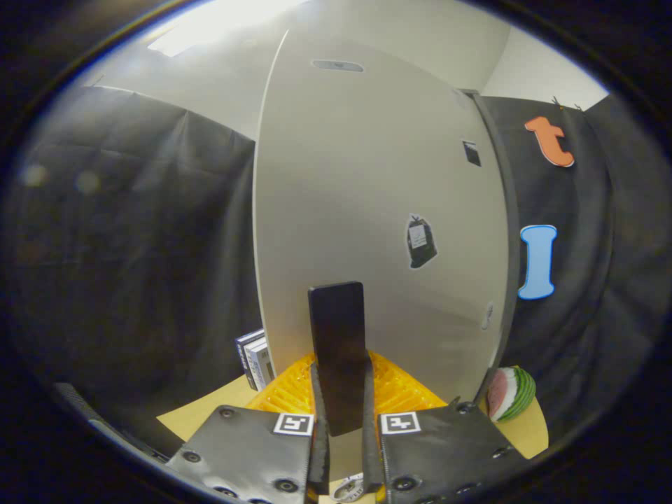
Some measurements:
- Judge whether the surface at 538,243 lies more than 20cm away from the camera. Return JSON.
- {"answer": true}
- Which is nearer to us in this shot, the surface at 172,229 or the surface at 240,189? Return JSON.
- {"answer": "surface at 172,229"}
- So how far away from us is the surface at 201,195 in this picture? In centimeters, please. Return JSON.
- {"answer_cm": 74.9}
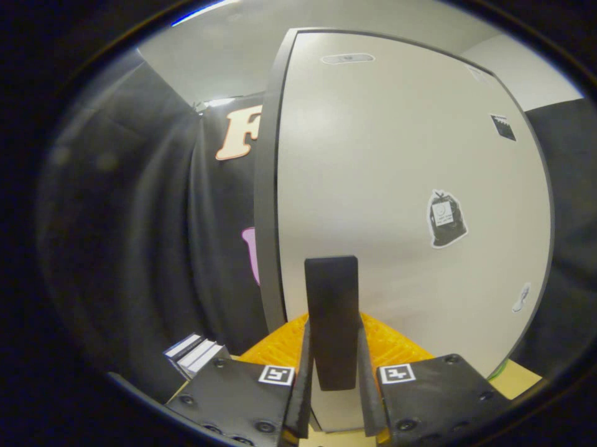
- Judge whether the surface at 242,192 lies more than 30cm away from the camera. Return JSON.
- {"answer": true}
- So how far away from us is the surface at 179,308 in this picture? In centimeters, please. Return JSON.
- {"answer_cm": 59.8}
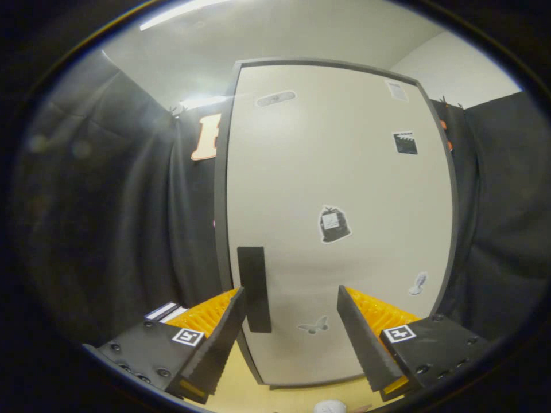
- Judge whether the surface at 452,210 lies more than 40cm away from the camera. Return JSON.
- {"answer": false}
- So how far away from us is the surface at 398,205 in this picture? In centimeters, please. Return JSON.
- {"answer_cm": 18.4}
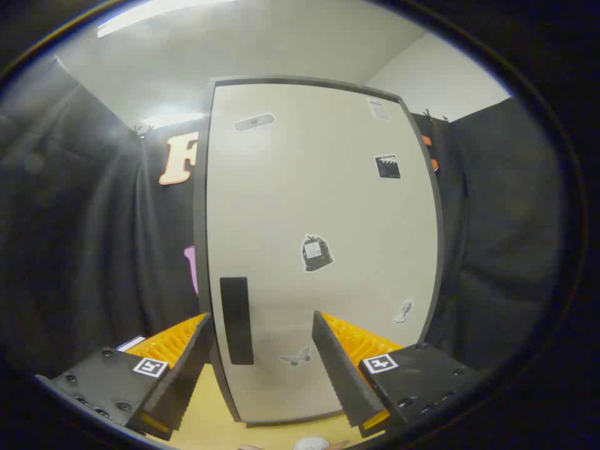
- Judge whether the surface at 155,237 lies more than 30cm away from the camera. Return JSON.
- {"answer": true}
- So how far away from us is the surface at 236,217 in this picture? In centimeters, please. Return JSON.
- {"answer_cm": 19.6}
